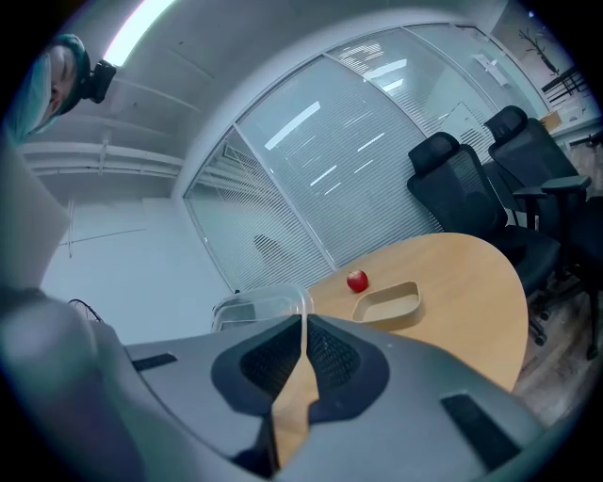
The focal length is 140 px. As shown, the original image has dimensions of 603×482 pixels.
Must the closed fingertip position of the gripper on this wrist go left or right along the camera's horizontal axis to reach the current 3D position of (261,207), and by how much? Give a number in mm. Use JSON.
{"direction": "left", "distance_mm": 343}

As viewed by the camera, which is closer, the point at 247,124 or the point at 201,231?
the point at 247,124

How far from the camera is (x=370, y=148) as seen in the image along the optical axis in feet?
2.739

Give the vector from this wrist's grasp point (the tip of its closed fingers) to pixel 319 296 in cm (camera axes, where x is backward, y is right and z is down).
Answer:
(-65.5, 10.3, 25.1)

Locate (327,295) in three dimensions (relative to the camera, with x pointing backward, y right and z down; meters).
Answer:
(-0.706, 0.128, 0.278)

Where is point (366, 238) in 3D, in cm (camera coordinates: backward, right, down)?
(-95.6, 45.5, -2.1)

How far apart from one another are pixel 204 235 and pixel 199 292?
637 mm

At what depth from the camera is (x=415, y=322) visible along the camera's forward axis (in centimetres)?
23.1

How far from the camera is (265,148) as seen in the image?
1.063 meters

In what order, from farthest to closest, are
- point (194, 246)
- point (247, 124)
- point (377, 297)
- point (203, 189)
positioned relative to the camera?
point (194, 246) → point (203, 189) → point (247, 124) → point (377, 297)

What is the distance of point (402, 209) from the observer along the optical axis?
2.771ft

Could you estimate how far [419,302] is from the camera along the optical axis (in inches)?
9.09

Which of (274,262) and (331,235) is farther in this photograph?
(274,262)

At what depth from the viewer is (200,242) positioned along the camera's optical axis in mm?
1515

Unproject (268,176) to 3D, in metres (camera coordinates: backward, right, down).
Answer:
(-1.091, -0.275, -0.535)

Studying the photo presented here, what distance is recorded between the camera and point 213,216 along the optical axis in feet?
4.490

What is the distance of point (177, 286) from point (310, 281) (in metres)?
1.345

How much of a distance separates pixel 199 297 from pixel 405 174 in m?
2.105

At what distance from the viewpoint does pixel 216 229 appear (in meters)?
1.383

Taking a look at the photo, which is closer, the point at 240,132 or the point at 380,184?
the point at 380,184

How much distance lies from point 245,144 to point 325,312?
146.2cm

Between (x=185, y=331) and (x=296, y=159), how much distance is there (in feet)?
5.945

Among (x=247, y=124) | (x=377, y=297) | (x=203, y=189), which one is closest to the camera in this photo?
(x=377, y=297)

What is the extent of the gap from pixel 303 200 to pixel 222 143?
111.4cm

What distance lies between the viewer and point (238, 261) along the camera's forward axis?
134.9 cm

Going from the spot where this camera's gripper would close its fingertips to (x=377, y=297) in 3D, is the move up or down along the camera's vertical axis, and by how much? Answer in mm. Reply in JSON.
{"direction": "down", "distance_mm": 111}

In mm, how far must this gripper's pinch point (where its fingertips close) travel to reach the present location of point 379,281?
508
